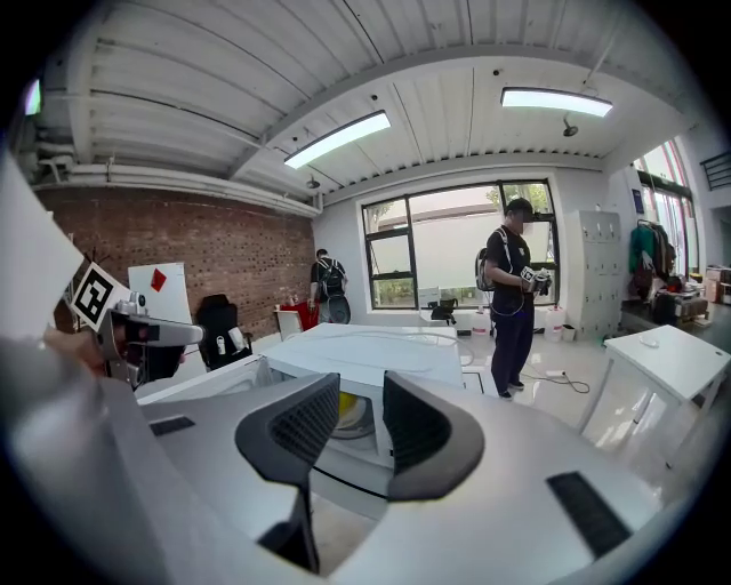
the surface at column 213, row 355 distance to camera: 5.3 ft
3D distance between the surface at column 408, row 231 and the surface at column 213, row 355: 11.9 ft
distance from camera to the surface at column 408, row 231: 10.3 ft
measured distance the surface at column 450, row 144 to the surface at column 447, row 337: 9.4 ft
